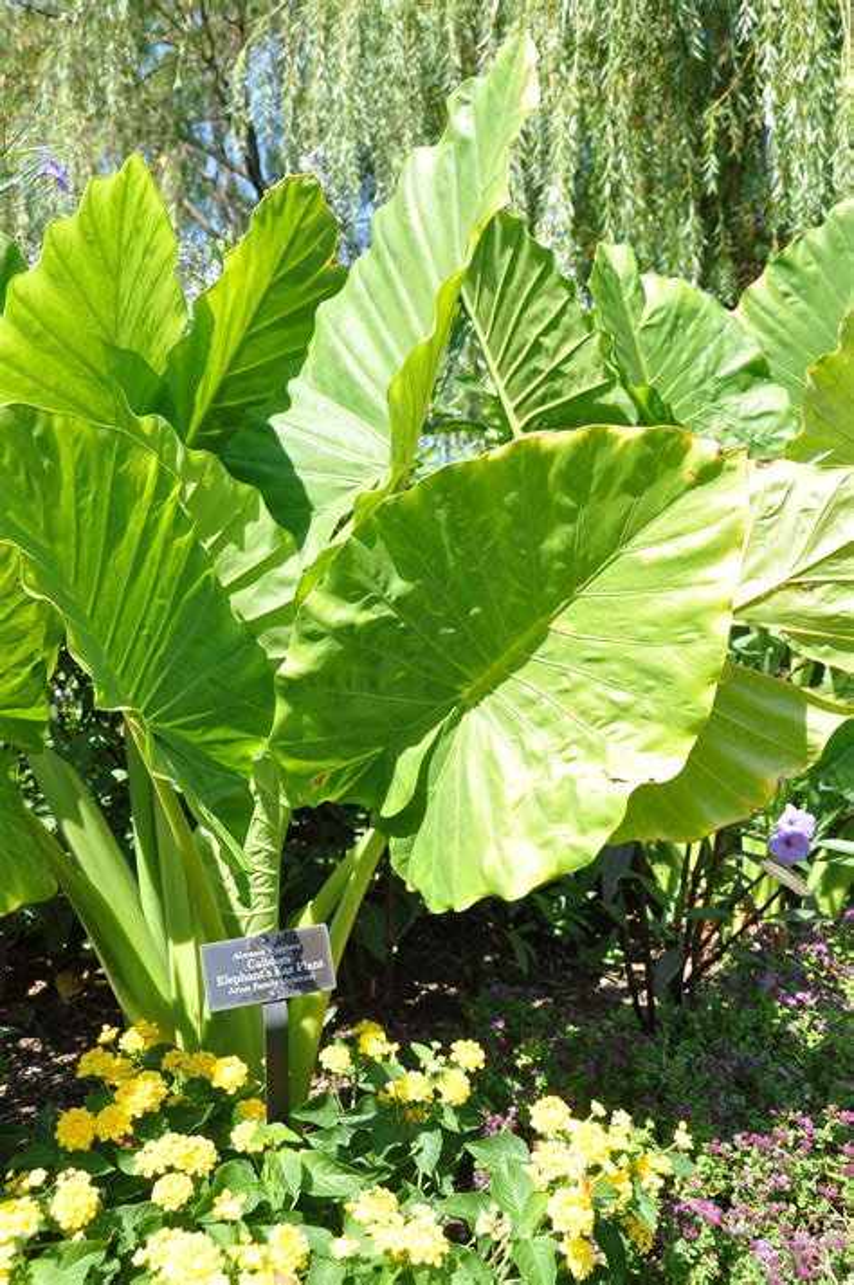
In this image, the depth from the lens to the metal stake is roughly 1.59 m.
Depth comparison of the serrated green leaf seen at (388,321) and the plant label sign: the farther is the serrated green leaf.
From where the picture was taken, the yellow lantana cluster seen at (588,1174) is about 1.60 m away.
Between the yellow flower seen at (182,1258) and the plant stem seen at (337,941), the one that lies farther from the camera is the plant stem.
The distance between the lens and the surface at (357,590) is 1.53 m.
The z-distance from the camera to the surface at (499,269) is 1.77 m.
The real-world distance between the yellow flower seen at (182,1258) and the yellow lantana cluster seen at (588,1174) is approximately 0.41 m.
